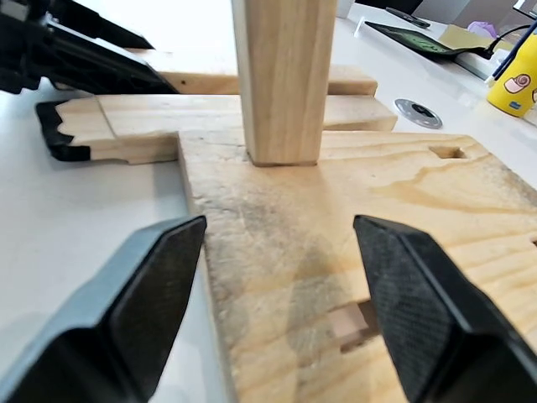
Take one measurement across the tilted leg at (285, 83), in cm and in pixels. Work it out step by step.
Real size ~ 4.1 cm
Edges: (239, 83), (328, 83)
Size in pixels = 328 - 239 = 89 px
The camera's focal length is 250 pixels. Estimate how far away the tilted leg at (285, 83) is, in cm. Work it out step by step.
Distance = focal length * real size / size in pixels = 250 * 4.1 / 89 = 11.5 cm
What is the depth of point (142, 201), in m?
0.125
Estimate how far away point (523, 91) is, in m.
0.400
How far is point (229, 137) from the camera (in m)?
0.141
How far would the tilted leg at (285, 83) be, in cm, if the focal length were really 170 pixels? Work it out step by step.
Distance = focal length * real size / size in pixels = 170 * 4.1 / 89 = 7.8 cm
